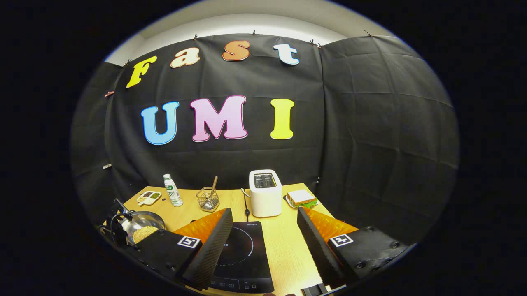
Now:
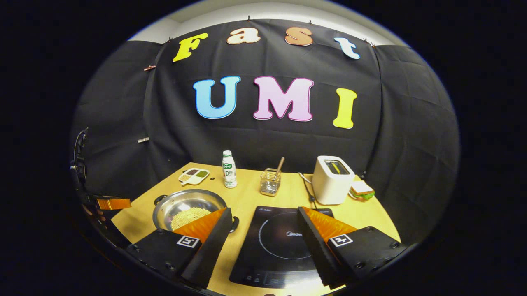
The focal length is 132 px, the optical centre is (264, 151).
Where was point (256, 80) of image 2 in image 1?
[192, 104]
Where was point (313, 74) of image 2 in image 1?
[246, 89]
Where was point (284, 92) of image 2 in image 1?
[217, 112]
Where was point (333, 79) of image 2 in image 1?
[267, 91]
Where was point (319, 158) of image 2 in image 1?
[251, 173]
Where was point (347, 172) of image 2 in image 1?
[275, 184]
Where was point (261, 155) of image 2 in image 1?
[205, 174]
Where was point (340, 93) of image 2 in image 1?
[275, 104]
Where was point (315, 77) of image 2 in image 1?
[249, 92]
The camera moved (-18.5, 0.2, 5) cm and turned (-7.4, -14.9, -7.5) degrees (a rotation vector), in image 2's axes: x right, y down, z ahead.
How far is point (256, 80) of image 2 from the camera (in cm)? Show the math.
Same point in image 1: (192, 104)
Lens distortion: too large to triangulate
Depth by eye ~ 75.8 cm
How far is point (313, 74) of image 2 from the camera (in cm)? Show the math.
Same point in image 1: (246, 89)
Lens distortion: too large to triangulate
Depth by eye ~ 71.5 cm
